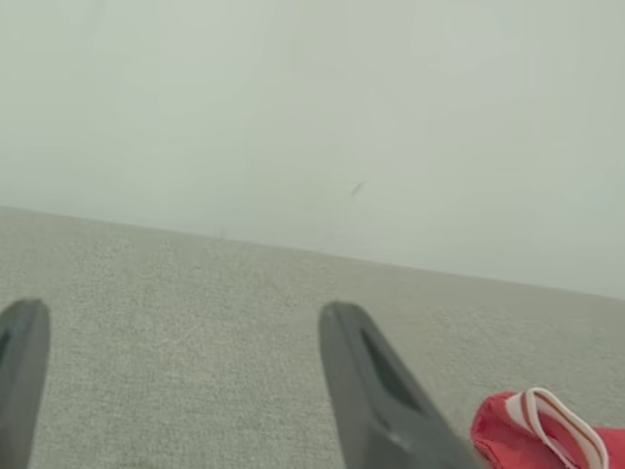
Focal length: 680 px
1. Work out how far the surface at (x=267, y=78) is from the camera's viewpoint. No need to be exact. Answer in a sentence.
The surface at (x=267, y=78) has a depth from the camera of 63 centimeters.
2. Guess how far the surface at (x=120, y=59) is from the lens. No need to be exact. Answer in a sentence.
Along the camera's viewing axis, the surface at (x=120, y=59) is 59 centimeters out.
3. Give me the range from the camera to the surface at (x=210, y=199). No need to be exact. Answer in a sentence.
In camera coordinates, the surface at (x=210, y=199) has a depth of 66 centimeters.
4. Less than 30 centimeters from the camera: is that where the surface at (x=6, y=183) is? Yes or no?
No
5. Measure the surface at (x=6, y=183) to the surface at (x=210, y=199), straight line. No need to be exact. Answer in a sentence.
The actual distance between the surface at (x=6, y=183) and the surface at (x=210, y=199) is close to 20 centimeters.
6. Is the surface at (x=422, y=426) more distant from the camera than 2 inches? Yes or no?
Yes
